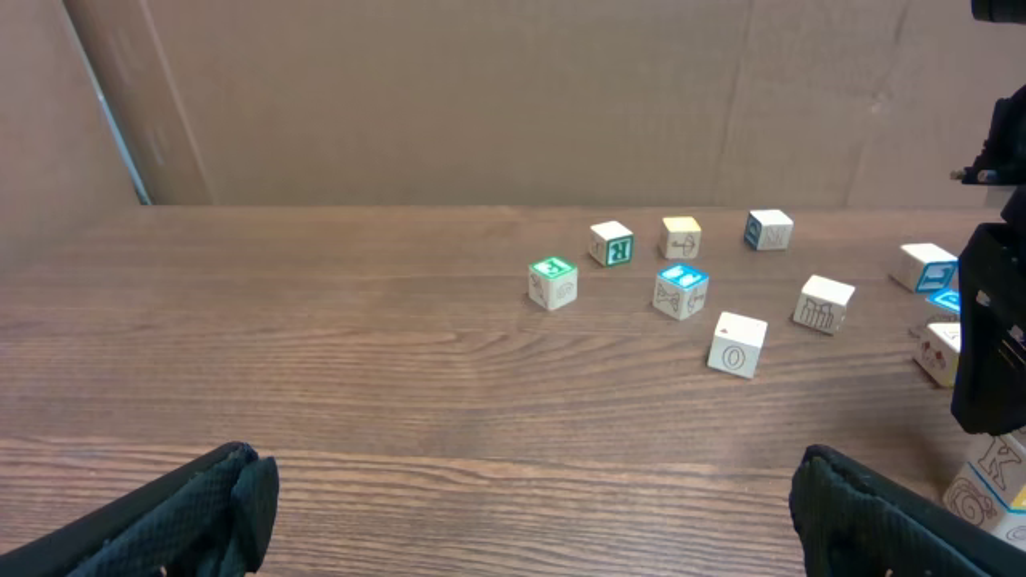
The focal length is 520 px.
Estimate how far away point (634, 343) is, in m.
0.387
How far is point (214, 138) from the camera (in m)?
0.635
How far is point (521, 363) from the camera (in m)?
0.372
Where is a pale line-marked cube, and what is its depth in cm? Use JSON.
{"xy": [739, 335], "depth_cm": 34.5}
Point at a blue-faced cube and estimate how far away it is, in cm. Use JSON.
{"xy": [682, 281], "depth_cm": 40.3}
